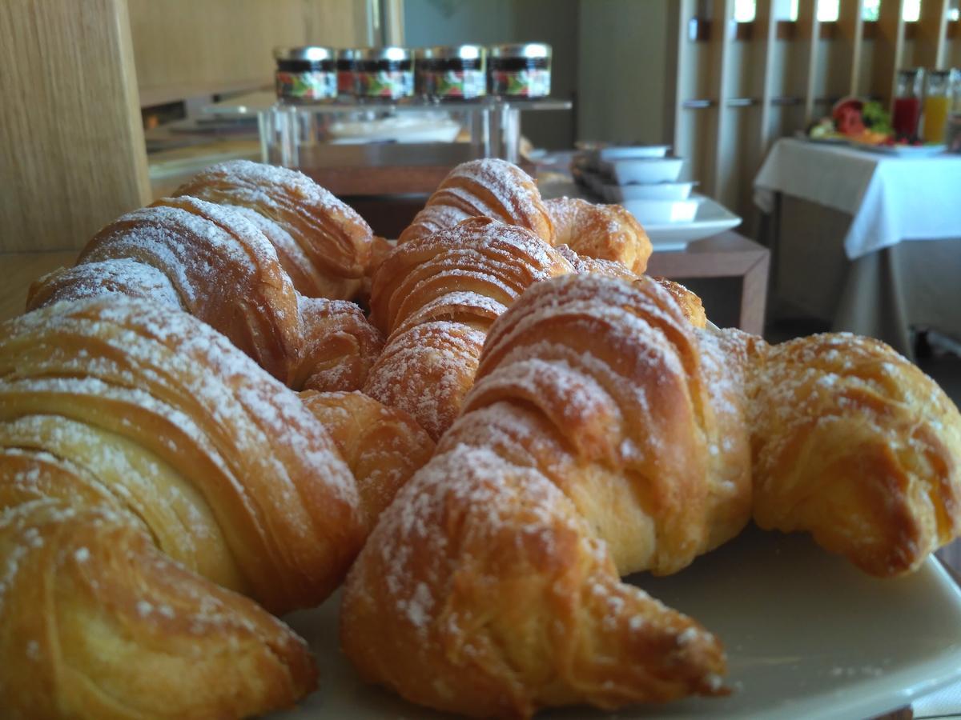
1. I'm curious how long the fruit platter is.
approx. 0.38 m
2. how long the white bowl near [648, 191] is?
approx. 0.14 m
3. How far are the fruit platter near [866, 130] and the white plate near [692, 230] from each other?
approx. 1.76 m
